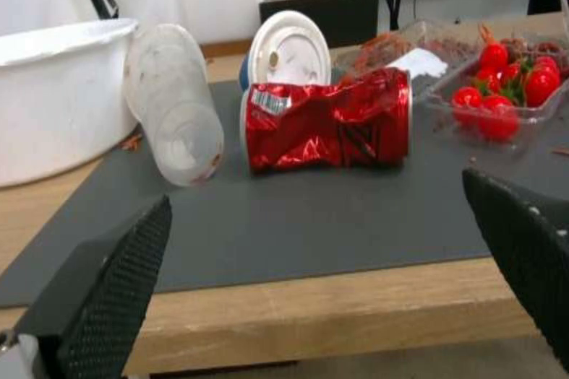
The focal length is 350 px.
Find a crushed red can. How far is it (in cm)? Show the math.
Position in the image: (354, 122)
Opposite edges: (241, 123), (411, 116)
Apparent size = √((411 − 241)² + (123 − 116)²) = 170 px
Actual size ≈ 12.9 cm
Depth = focal length × actual size ÷ apparent size = 350 × 12.9 ÷ 170 = 26.6 cm
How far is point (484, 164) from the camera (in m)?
0.279
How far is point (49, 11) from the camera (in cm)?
76.9
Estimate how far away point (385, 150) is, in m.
0.276
